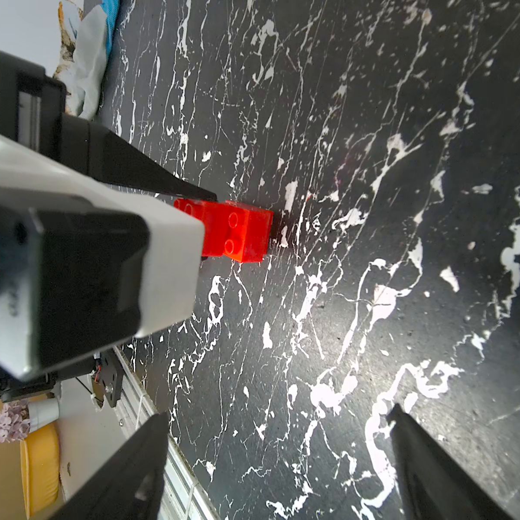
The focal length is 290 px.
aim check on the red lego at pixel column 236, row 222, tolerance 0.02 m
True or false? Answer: false
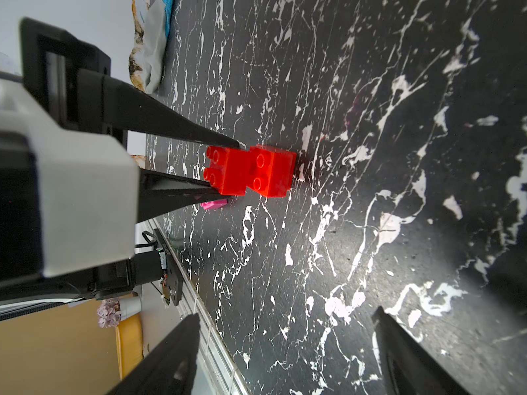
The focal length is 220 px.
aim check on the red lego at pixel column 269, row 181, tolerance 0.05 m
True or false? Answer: true
